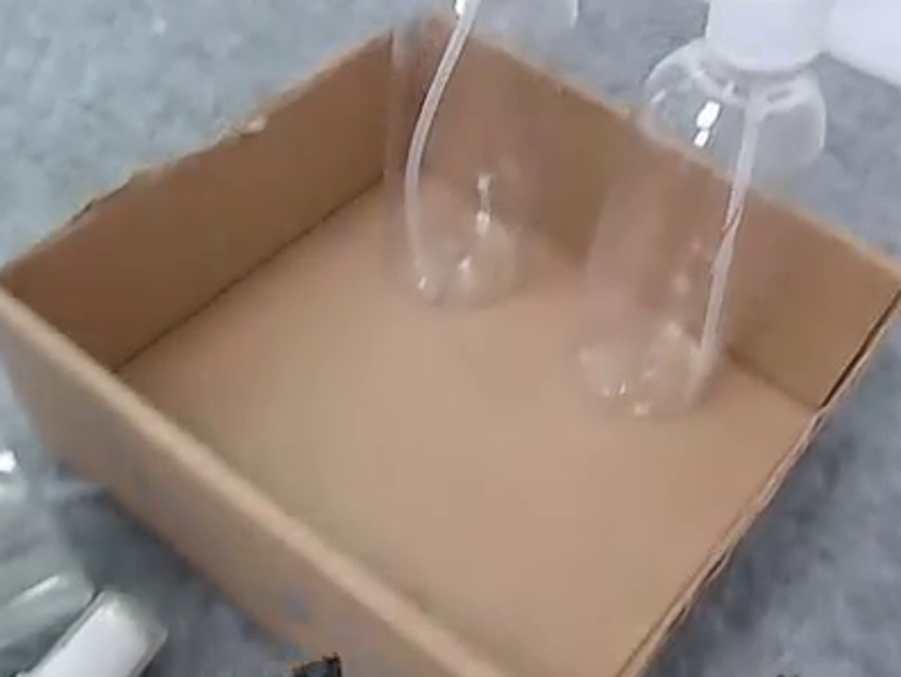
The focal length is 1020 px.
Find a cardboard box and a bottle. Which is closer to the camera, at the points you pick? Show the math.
Cardboard box: pixel (393, 473), depth ≈ 26.4 cm
Bottle: pixel (731, 110), depth ≈ 20.8 cm
Compare the depths: 20.8 < 26.4
Closer to the camera: bottle
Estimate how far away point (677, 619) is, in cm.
21.1
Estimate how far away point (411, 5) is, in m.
0.237
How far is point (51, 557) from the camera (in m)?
0.244
